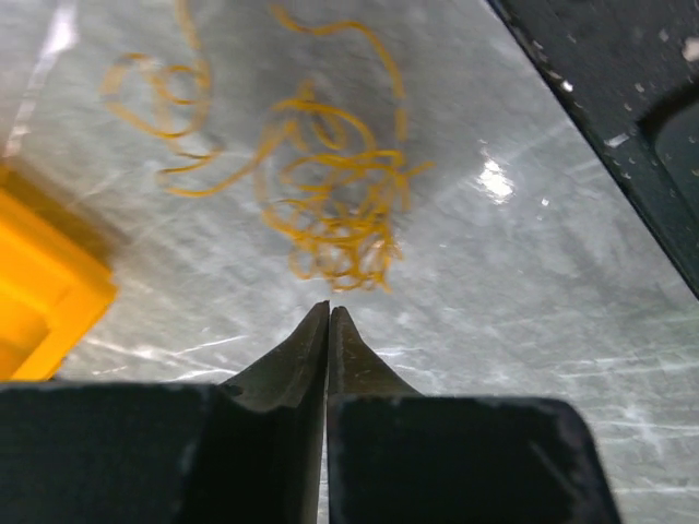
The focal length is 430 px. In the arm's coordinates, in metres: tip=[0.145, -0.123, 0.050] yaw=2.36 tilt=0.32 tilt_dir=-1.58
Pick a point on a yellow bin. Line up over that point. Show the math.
Yellow bin: pixel (57, 289)
Going straight down, the gripper lands at: (359, 243)
Error right in the image ≈ -0.128 m
Error up in the image ≈ -0.019 m
Image right, in the arm's axes = (cos(yaw), sin(yaw)) = (cos(2.36), sin(2.36)) = (-0.710, 0.704)
Image up, in the arm's axes = (-sin(yaw), cos(yaw)) = (-0.704, -0.710)
Move = error right * image right + error up * image up = -0.128 * (-0.710, 0.704) + (-0.019) * (-0.704, -0.710) = (0.104, -0.077) m
Goal = tip + move = (0.145, -0.123) + (0.104, -0.077) = (0.249, -0.200) m
Length of the move = sqrt(0.104^2 + (-0.077)^2) = 0.129 m
Already lined up (within 0.02 m)? 0.129 >= 0.02, so no
